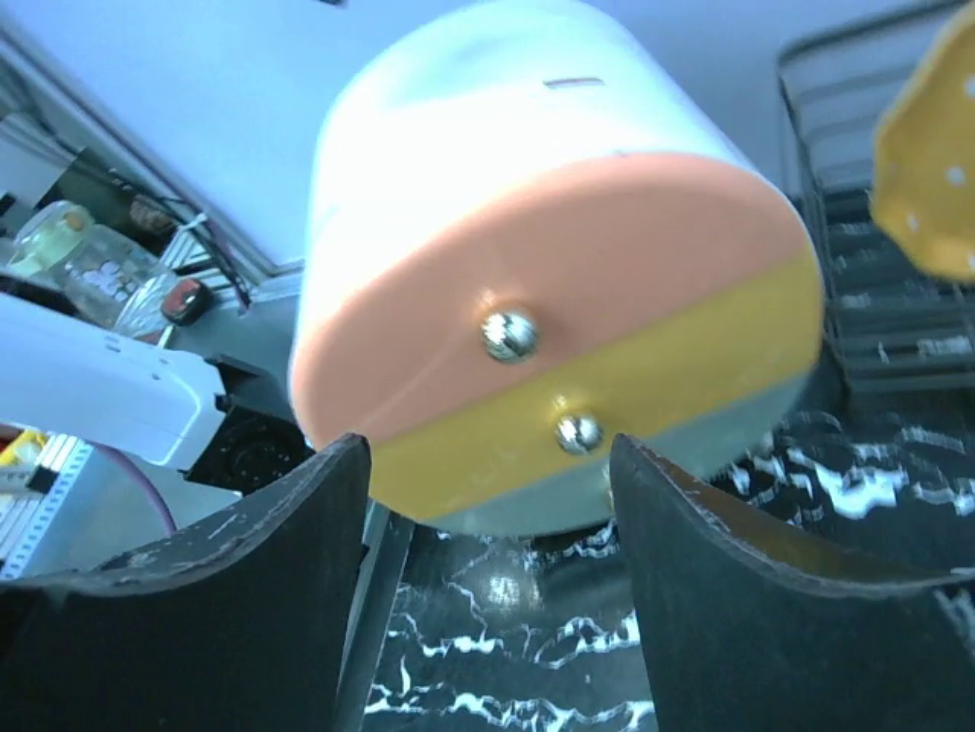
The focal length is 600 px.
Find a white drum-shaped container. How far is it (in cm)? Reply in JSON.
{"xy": [512, 166], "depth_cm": 19.1}
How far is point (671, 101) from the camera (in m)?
0.22
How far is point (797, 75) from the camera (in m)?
0.42
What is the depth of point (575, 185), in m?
0.18
